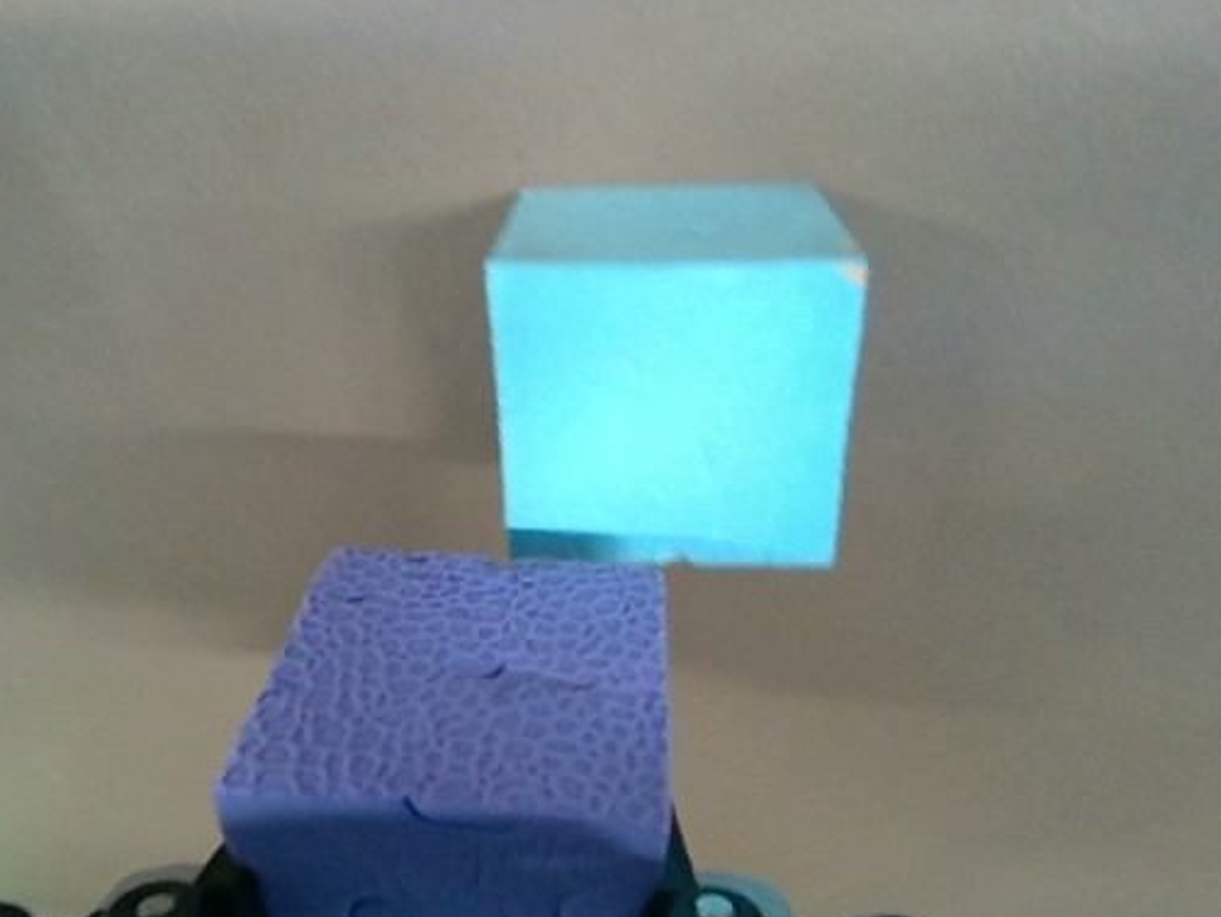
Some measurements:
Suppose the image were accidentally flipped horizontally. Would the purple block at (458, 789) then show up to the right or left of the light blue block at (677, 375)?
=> Right.
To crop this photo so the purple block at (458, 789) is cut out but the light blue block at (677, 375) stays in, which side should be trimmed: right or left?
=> Left.
